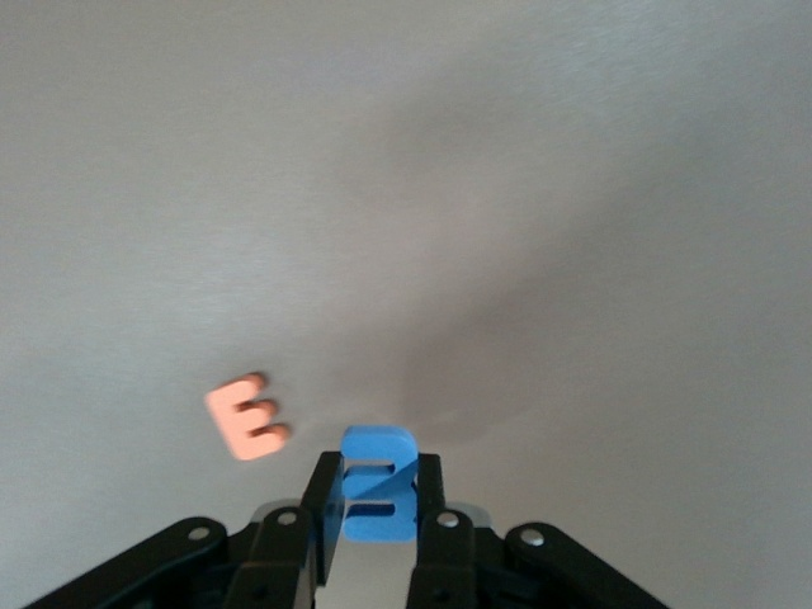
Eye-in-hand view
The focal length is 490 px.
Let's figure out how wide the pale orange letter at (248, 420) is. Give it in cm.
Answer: 2.4 cm
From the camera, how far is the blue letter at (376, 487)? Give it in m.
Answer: 0.151 m
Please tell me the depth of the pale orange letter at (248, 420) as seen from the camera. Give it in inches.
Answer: 7.6 in
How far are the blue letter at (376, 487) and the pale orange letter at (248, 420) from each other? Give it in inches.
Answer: 2.7 in
